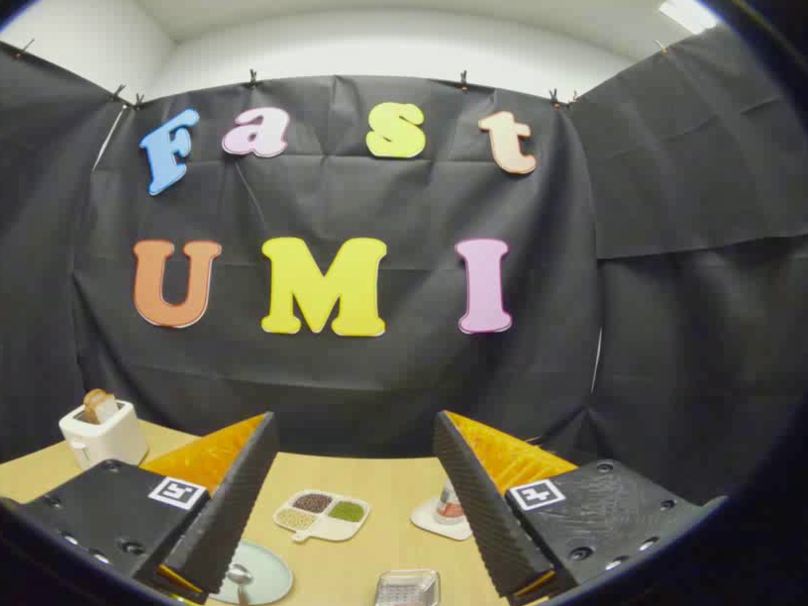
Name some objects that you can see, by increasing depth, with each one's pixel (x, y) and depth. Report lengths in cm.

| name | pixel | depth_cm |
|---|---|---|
| orange letter U | [151, 255] | 82.3 |
| blue letter F | [161, 146] | 85.0 |
| yellow letter M | [351, 280] | 86.6 |
| purple letter I | [485, 313] | 86.8 |

